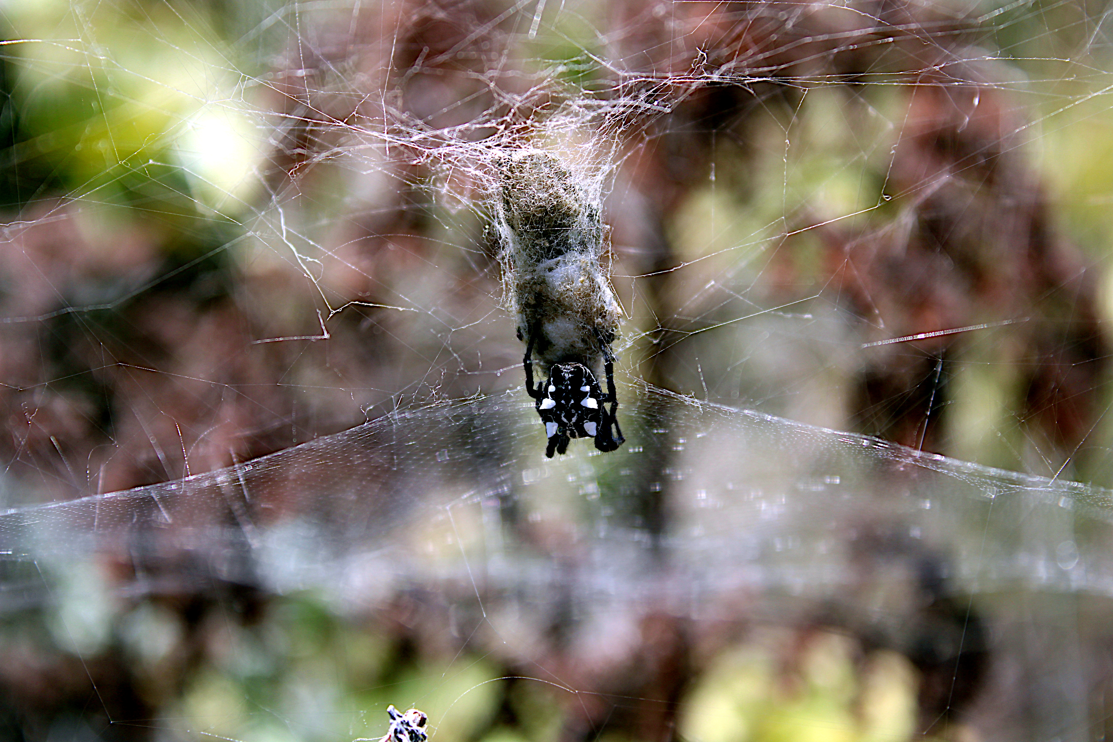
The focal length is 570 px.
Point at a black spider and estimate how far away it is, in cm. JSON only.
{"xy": [575, 402], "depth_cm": 6.9}
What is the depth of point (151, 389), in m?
0.09
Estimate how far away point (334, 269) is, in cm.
8.3
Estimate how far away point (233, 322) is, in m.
0.08
